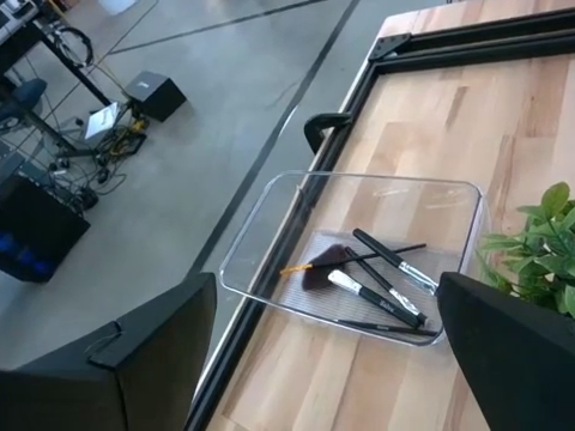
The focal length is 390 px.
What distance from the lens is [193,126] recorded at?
9.006 ft

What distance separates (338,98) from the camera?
216.2 centimetres

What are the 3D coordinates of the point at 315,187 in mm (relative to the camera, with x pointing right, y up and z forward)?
(40, 39, 545)

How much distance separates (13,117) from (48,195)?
1.268m

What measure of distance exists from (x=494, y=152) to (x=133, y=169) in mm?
2685

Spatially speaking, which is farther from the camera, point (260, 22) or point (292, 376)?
point (260, 22)

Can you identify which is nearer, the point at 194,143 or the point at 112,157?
the point at 194,143

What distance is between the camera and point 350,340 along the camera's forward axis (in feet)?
1.329

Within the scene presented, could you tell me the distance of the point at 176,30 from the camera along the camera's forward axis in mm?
4161

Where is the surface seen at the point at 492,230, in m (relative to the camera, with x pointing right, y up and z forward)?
(0.218, -0.016, 0.406)

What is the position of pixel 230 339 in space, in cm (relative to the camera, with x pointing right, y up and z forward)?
(-6.7, -14.6, 45.7)

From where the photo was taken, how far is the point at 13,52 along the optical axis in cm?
271.7

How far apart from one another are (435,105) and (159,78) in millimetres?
2845

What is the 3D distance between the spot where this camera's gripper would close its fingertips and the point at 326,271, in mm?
352

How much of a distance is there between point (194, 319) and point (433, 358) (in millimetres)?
331

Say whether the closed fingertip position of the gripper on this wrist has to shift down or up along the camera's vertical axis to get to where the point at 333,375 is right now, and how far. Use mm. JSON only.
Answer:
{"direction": "down", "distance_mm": 143}

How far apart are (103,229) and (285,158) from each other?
4.241ft

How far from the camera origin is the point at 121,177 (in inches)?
109.30

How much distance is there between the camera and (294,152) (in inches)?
80.91

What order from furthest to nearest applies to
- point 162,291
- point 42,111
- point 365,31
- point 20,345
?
point 42,111 > point 365,31 > point 20,345 > point 162,291

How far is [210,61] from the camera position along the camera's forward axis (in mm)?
3282

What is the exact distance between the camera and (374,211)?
0.492 m

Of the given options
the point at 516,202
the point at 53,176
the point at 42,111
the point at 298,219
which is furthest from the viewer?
the point at 42,111

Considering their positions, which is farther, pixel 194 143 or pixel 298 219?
pixel 194 143

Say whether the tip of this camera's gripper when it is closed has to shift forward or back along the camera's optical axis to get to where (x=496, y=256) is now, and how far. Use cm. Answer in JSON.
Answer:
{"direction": "forward", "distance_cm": 16.6}

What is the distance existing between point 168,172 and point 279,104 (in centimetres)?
84.2

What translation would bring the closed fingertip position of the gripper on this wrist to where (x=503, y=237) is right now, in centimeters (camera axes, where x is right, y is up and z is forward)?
(14.8, 0.4, 17.3)
